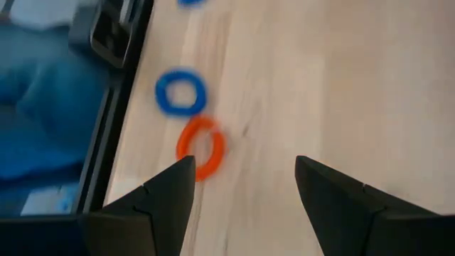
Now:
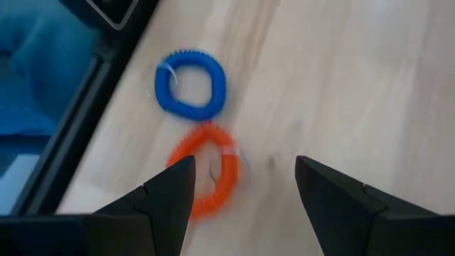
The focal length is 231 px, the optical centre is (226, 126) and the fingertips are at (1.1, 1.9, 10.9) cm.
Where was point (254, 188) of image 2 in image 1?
[236, 152]
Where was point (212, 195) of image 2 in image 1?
[210, 161]
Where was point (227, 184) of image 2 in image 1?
[219, 153]
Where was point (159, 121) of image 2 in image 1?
[164, 121]
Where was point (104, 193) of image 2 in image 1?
[136, 181]
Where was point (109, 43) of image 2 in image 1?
[115, 76]
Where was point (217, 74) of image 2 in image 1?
[197, 82]
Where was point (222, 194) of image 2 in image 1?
[217, 161]
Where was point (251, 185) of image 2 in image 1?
[234, 150]
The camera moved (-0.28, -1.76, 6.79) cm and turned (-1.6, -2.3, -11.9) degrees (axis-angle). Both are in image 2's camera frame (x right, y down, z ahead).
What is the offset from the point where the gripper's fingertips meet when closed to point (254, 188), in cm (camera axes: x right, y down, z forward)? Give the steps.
In image 1: (236, 152)
Lens distortion: small
Corrected for the turn = (236, 152) rotated by (1.6, 2.3, 11.9) degrees = (240, 148)
Parallax in y = 148 - 188 = -40 px
Pixels from centre = 148 - 126 = 22 px
Depth = (focal length × move down - pixels from centre × move ahead) / parallax = (231 × (-1.76) - 22 × 6.79) / (-40) = (-406.56 - 149.38) / (-40) = -555.94 / (-40) = 13.9 cm
Right of the camera = (x - centre x) × depth / focal length = (254 - 226) × 13.9 / 231 = 1.7 cm
Down from the camera = (y - centre y) × depth / focal length = (188 - 126) × 13.9 / 231 = 3.7 cm
Offset = (right, down, depth) - fingertips = (1.7, 3.7, 13.9) - (1.1, 1.9, 10.9) = (0.6, 1.8, 3.0) cm
Would closing now pinch that exact spot? no
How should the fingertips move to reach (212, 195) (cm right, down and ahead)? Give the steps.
In image 1: (210, 161)
Lens distortion: small
Corrected for the turn = (210, 161) rotated by (1.6, 2.3, 11.9) degrees = (213, 151)
Parallax in y = 151 - 195 = -44 px
Pixels from centre = 151 - 126 = 25 px
Depth = (focal length × move down - pixels from centre × move ahead) / parallax = (231 × (-1.76) - 25 × 6.79) / (-44) = (-406.56 - 169.75) / (-44) = -576.31 / (-44) = 13.1 cm
Right of the camera = (x - centre x) × depth / focal length = (212 - 226) × 13.1 / 231 = -0.8 cm
Down from the camera = (y - centre y) × depth / focal length = (195 - 126) × 13.1 / 231 = 3.9 cm
Offset = (right, down, depth) - fingertips = (-0.8, 3.9, 13.1) - (1.1, 1.9, 10.9) = (-1.9, 2.0, 2.2) cm
Would closing now pinch that exact spot? no
